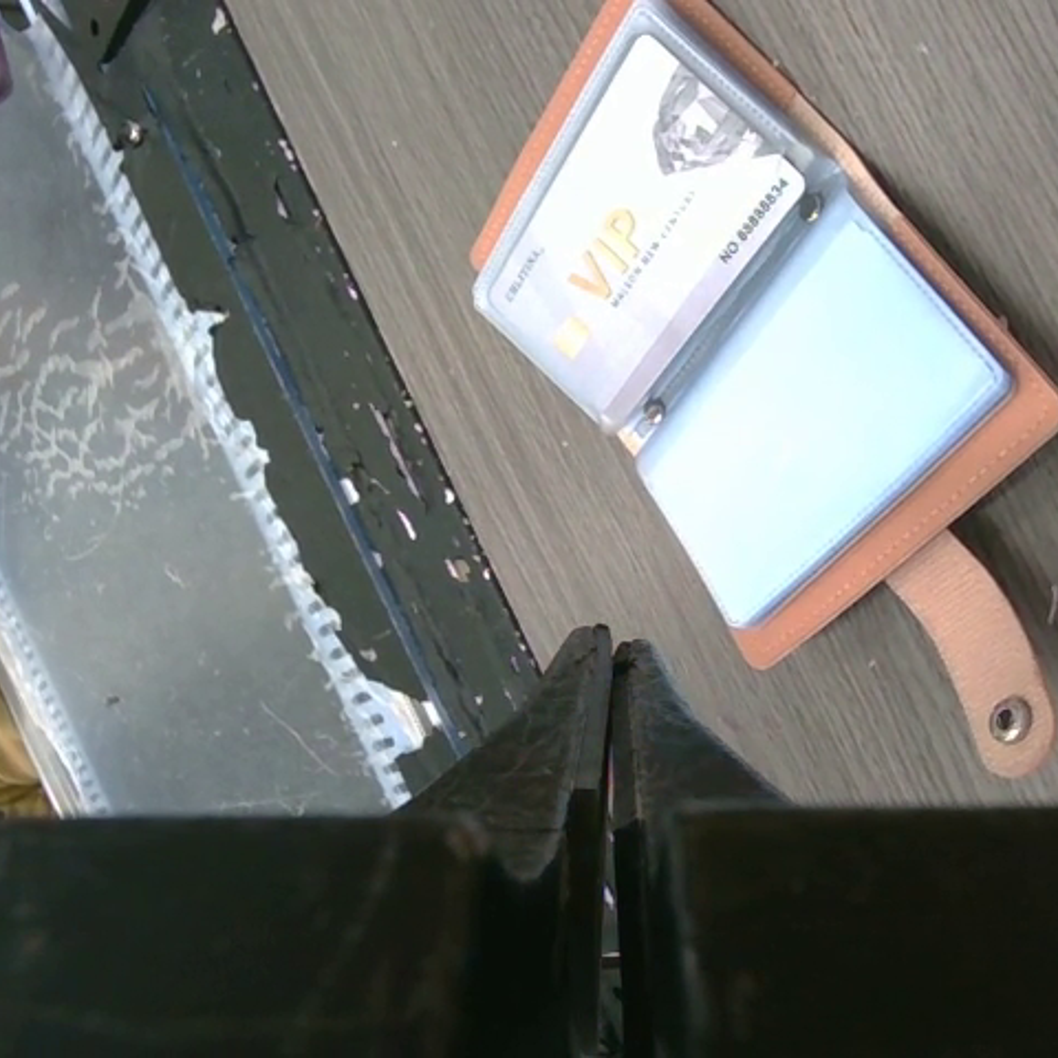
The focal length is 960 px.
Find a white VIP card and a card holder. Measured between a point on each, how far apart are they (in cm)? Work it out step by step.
White VIP card: pixel (671, 197), depth ~ 23.4 cm
Card holder: pixel (715, 285), depth ~ 23.8 cm
Gap across the image ~ 2.4 cm
Depth gap = 23.8 - 23.4 = 0.4 cm
Distance = sqrt(gap across the image**2 + depth gap**2) = sqrt(2.4**2 + 0.4**2) = 2.4 cm
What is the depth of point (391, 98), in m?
0.31
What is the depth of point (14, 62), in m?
0.44
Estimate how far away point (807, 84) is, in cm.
22.4
